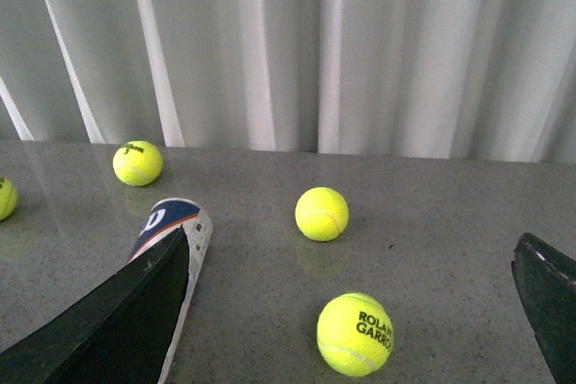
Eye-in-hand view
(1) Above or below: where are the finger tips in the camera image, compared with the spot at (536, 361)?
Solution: Above.
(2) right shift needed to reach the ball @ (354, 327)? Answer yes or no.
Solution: Yes.
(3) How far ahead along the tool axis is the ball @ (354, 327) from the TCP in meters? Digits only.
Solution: 0.115
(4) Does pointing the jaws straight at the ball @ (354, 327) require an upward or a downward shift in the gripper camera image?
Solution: down
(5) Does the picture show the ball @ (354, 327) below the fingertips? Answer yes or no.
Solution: Yes.
